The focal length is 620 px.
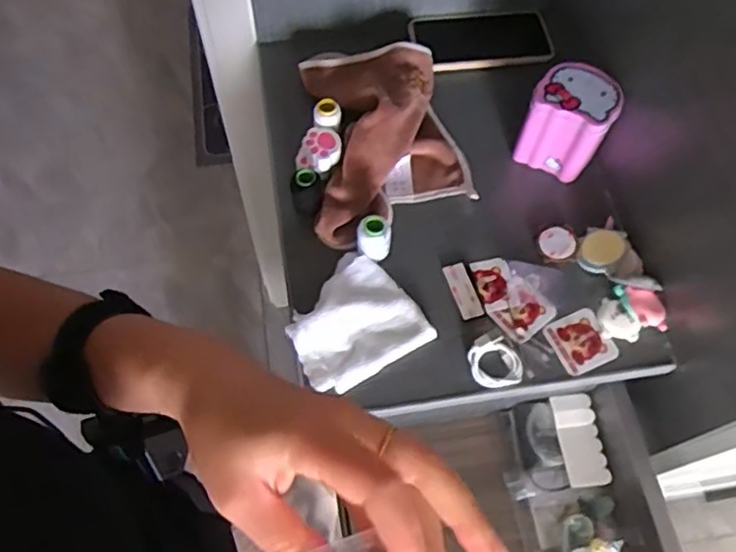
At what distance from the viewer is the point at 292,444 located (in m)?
0.241

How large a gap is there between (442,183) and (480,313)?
150 mm

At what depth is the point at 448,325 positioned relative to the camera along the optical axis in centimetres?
59.2

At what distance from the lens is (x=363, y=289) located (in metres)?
0.585

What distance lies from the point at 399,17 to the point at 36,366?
57.2 centimetres

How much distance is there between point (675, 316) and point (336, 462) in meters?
0.460

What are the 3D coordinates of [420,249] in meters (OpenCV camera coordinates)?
(0.053, -0.027, 0.627)

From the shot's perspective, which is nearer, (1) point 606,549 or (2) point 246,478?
(2) point 246,478

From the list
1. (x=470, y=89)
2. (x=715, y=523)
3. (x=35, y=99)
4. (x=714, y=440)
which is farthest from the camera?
(x=35, y=99)

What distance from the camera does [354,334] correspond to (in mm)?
568

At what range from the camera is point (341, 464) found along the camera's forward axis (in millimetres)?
233

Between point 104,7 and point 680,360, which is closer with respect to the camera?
point 680,360

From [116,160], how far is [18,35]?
0.308 meters

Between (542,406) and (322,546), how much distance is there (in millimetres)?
447

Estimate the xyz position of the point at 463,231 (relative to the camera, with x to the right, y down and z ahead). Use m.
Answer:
(0.097, -0.045, 0.635)

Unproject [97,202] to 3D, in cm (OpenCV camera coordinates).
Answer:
(-57.5, -15.6, 132.1)

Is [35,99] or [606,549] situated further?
[35,99]

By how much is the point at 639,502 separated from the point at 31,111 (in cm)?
131.3

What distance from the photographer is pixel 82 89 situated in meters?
1.341

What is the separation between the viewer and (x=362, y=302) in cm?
57.2

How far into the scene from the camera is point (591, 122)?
0.594 m

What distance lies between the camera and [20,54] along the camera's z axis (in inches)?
50.80

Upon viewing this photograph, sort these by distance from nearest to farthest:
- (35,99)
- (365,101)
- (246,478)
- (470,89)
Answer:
(246,478) → (365,101) → (470,89) → (35,99)
